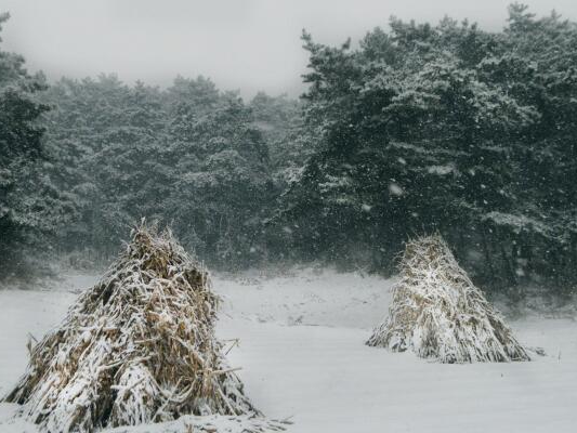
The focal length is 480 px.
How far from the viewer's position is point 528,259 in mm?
15255

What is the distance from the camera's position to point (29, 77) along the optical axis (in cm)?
1689

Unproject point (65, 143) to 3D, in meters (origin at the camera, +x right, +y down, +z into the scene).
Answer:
(-11.34, -3.72, 24.80)

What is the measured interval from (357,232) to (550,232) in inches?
313

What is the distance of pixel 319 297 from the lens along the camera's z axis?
54.2 ft

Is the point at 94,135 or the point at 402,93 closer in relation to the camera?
the point at 402,93

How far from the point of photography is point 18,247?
15826 millimetres

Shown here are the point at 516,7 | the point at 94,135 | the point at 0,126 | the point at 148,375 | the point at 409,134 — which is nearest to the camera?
the point at 148,375

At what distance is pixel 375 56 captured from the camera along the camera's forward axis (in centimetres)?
2115

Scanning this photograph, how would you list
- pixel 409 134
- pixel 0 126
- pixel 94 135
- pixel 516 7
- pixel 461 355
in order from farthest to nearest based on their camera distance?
pixel 94 135 > pixel 516 7 > pixel 409 134 > pixel 0 126 > pixel 461 355

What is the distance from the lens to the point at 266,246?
2517 cm

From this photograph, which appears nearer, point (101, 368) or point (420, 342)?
point (101, 368)

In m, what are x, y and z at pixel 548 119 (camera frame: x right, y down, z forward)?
(8.60, -3.21, 15.82)

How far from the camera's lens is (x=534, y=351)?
5583 millimetres

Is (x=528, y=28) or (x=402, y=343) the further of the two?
(x=528, y=28)

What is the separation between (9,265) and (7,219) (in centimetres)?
217

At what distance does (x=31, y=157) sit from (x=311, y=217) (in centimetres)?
1215

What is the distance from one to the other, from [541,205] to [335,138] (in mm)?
7227

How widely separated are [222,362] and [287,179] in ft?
50.1

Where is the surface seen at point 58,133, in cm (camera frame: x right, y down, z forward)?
(-1247, -450, 2649)

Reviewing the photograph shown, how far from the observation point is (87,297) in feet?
10.8

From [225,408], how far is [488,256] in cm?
1440

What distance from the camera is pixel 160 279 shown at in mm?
3073
